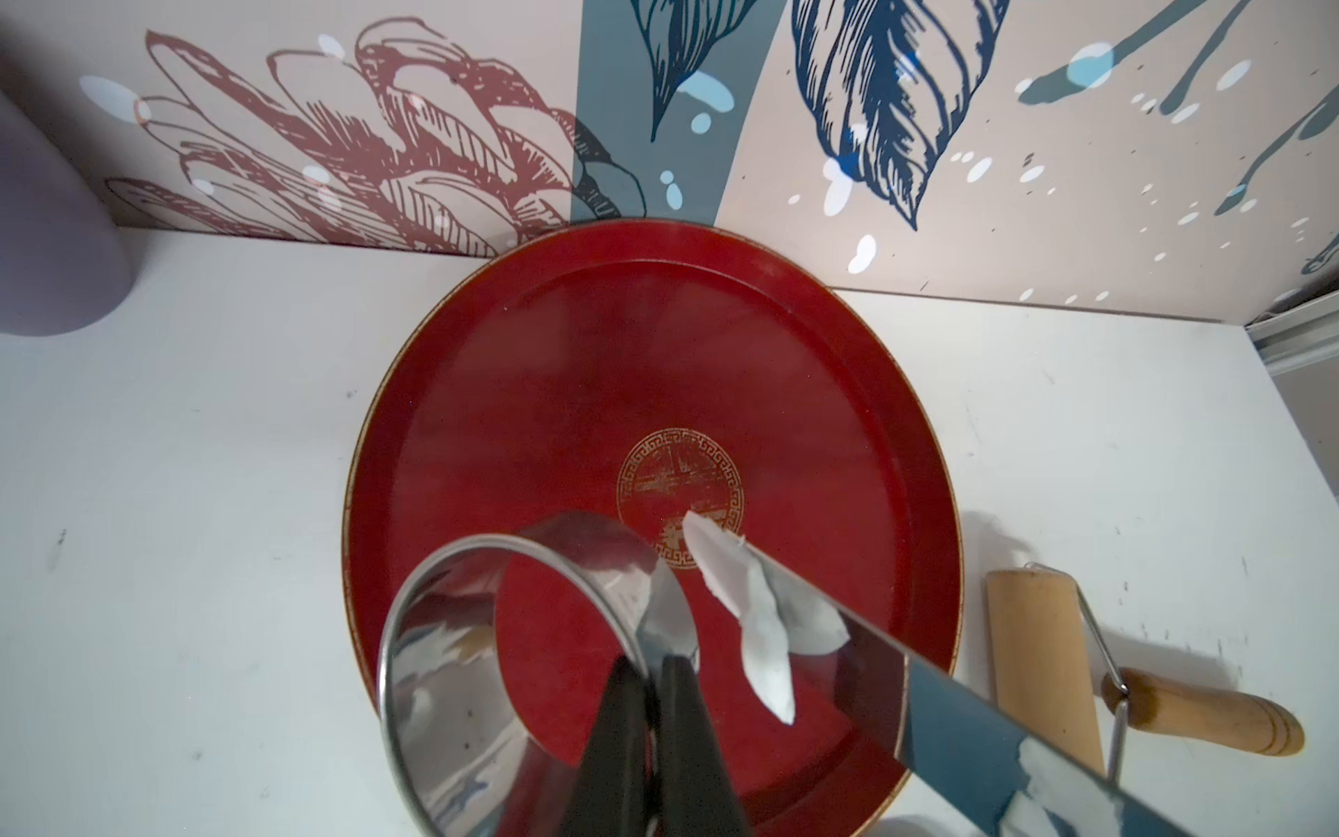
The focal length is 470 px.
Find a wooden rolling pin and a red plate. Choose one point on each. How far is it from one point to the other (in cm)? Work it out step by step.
Wooden rolling pin: at (1215, 716), depth ≈ 24.9 cm
Red plate: at (639, 376), depth ≈ 27.1 cm
Difference across the image ≈ 35.1 cm
Depth difference = 27.1 - 24.9 = 2.2 cm
Straight-line distance = √(difference across the image² + depth difference²) = √(35.1² + 2.2²) = 35.2 cm
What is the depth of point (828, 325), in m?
0.300
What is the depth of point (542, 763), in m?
0.126
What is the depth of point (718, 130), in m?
0.242
